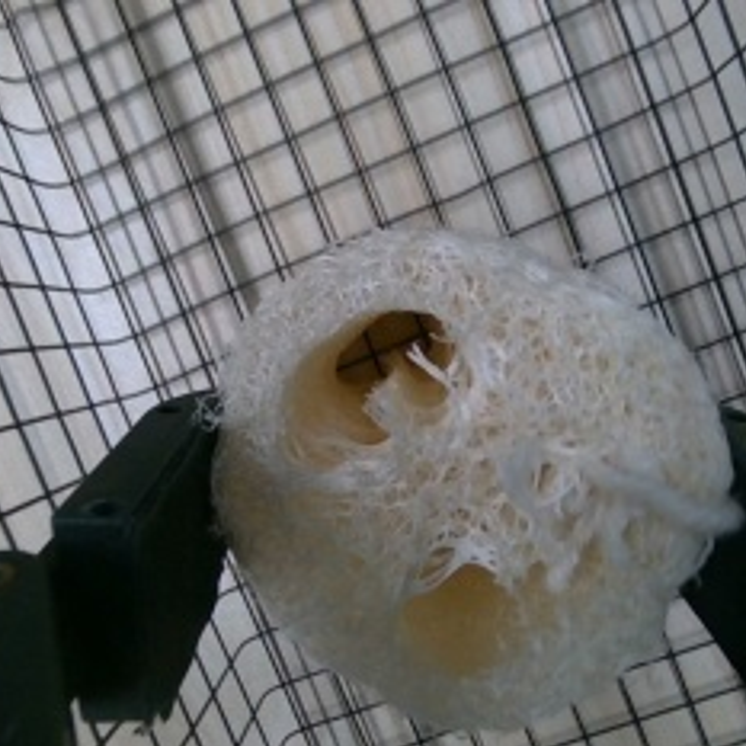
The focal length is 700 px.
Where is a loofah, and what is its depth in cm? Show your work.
Pixel: (475, 472)
Endpoints: (245, 333), (668, 604)
Apparent size = sqrt((668 - 245)^2 + (604 - 333)^2) = 502 px
True size: about 5.3 cm
Depth = focal length * true size / apparent size = 700 * 5.3 / 502 = 7.4 cm
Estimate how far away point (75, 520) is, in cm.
6.5
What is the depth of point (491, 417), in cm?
6.8
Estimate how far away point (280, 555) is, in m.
0.076
